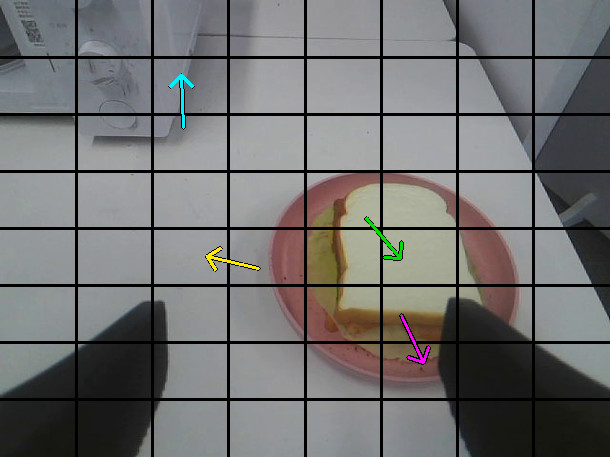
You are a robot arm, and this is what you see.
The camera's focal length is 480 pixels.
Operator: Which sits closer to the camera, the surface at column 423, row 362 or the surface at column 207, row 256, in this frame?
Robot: surface at column 423, row 362
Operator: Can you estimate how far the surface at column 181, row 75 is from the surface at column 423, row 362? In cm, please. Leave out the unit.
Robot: 41.0
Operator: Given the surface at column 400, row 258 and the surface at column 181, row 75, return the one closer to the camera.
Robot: surface at column 400, row 258
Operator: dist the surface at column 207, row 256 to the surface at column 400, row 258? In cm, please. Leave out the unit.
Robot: 17.3
